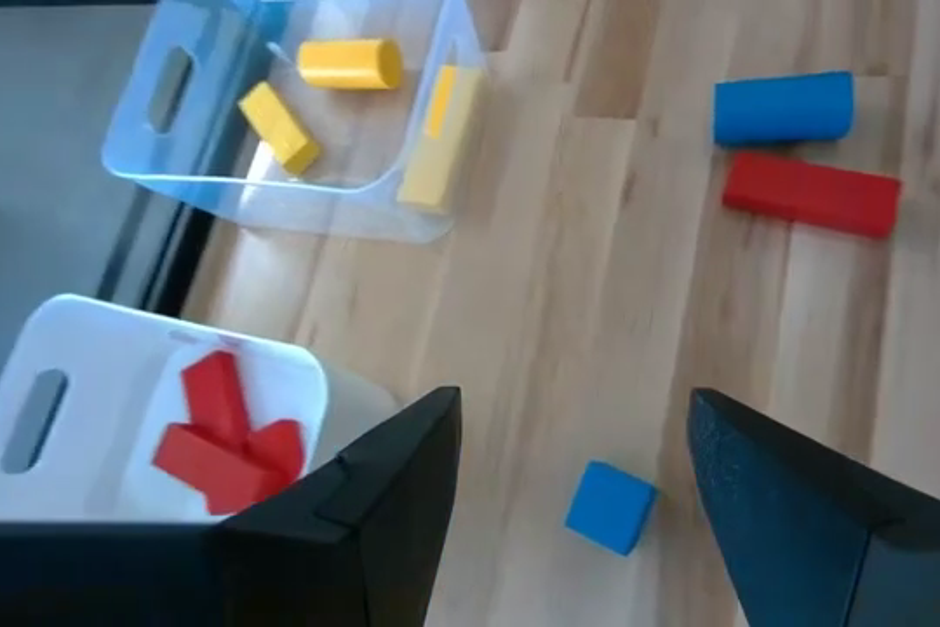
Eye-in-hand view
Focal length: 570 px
Measured from the fingertips, the blue block located at [794, 107] is 23 centimetres away.
From the lens, the small blue cube is about 24 centimetres away.
The gap between the jaw tips and the red block located at [836, 199] is about 22 centimetres.
The in-plane displacement between the gripper axis and the small blue cube amounts to 2 centimetres to the right and 10 centimetres down.
